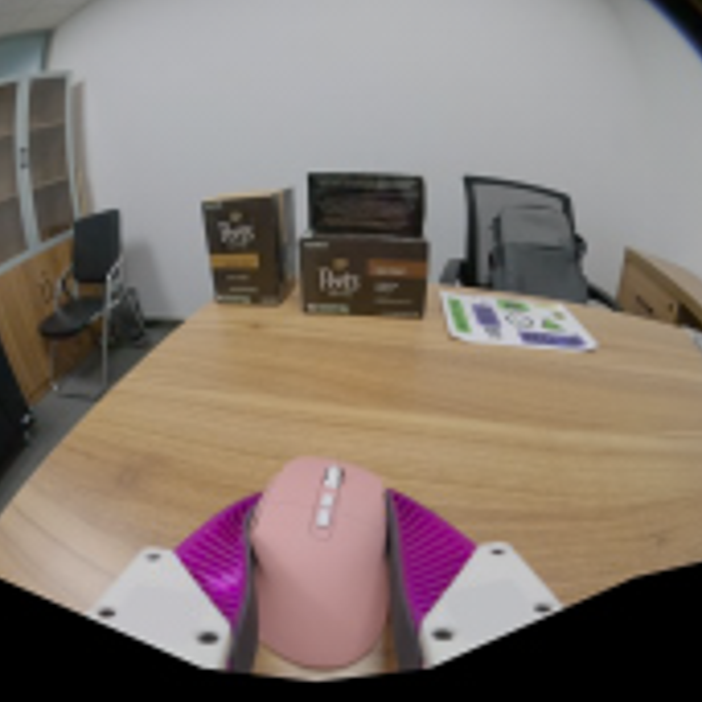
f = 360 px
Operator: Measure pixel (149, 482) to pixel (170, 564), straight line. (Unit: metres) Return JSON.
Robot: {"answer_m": 0.166}
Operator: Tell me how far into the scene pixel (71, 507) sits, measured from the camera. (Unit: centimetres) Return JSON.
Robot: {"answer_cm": 18.2}
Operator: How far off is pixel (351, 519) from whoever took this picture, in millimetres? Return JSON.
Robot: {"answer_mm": 121}
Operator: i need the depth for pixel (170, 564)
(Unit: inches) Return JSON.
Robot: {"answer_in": 3.2}
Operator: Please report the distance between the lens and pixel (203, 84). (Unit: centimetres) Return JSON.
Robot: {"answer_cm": 129.1}
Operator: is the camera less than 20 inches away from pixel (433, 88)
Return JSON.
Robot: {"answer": false}
